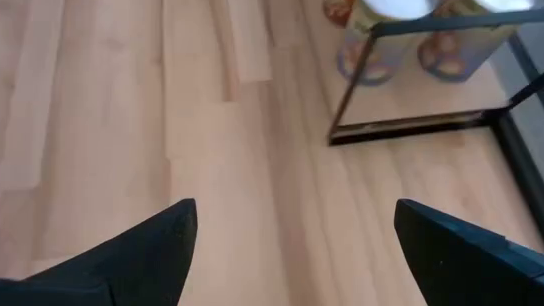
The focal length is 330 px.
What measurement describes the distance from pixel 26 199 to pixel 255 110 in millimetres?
267

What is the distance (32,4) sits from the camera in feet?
1.475

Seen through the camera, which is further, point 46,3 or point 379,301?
point 46,3

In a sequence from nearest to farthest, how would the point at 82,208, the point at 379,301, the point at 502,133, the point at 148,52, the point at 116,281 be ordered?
the point at 116,281
the point at 379,301
the point at 82,208
the point at 502,133
the point at 148,52

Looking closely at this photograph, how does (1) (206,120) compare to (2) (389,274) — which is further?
(1) (206,120)

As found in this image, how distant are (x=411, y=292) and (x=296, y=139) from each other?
0.652 ft

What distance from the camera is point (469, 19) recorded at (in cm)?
22.0

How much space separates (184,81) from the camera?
0.408 meters

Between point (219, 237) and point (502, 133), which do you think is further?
point (502, 133)

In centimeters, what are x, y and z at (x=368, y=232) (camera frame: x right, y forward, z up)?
(10.2, 34.3, -8.4)

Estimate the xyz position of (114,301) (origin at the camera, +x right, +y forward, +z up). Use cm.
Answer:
(-2.9, 5.9, -2.7)

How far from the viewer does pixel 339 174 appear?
0.367 meters

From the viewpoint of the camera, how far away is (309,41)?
44.1cm

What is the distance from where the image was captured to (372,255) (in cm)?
33.4

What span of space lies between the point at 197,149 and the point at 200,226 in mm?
88

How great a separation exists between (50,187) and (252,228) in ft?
0.734

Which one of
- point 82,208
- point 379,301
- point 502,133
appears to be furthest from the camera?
point 502,133

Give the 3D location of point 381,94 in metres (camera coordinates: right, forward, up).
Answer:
(0.120, 0.357, 0.064)

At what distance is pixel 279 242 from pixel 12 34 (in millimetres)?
442

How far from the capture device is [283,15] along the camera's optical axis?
1.503 ft

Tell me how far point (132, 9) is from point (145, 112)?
170 millimetres

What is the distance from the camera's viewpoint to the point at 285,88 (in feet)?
1.344

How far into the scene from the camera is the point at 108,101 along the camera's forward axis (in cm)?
39.3
